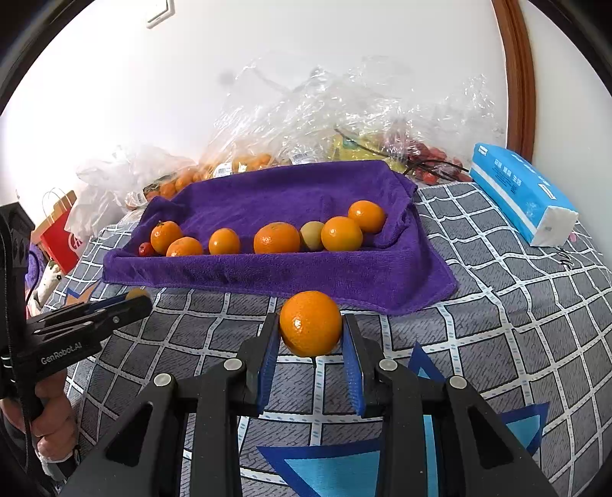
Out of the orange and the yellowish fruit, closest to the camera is the orange.
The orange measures 29 mm across.
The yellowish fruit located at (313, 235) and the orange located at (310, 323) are 116 mm apart.
